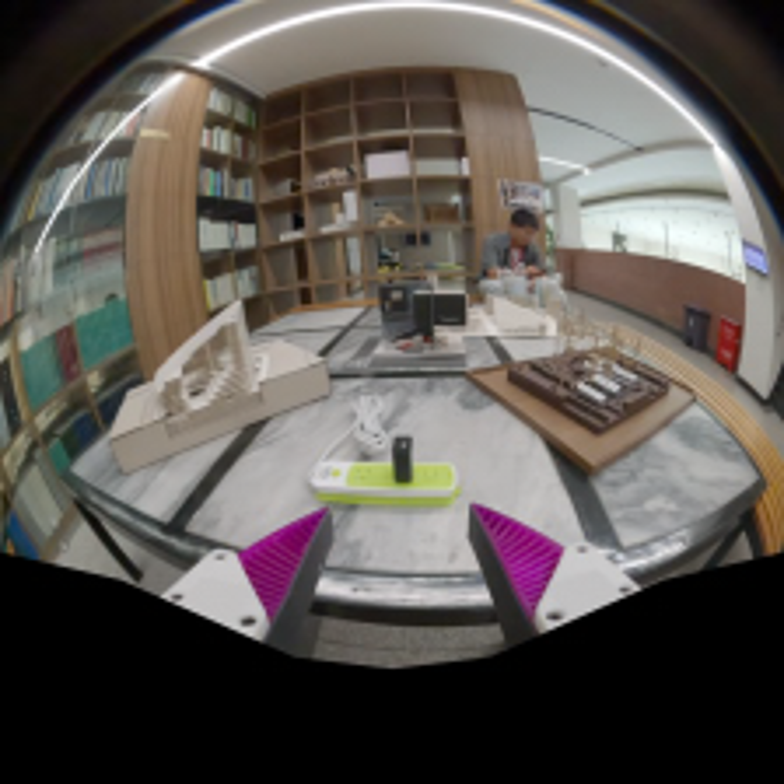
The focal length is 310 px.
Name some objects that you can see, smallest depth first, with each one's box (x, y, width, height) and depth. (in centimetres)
- black plug adapter: [392, 438, 21, 45], 37.4 cm
- green white power strip: [312, 462, 146, 46], 38.3 cm
- brown architectural model: [508, 315, 160, 119], 55.3 cm
- white architectural model: [108, 301, 221, 171], 58.8 cm
- white architectural model: [486, 294, 70, 42], 122.0 cm

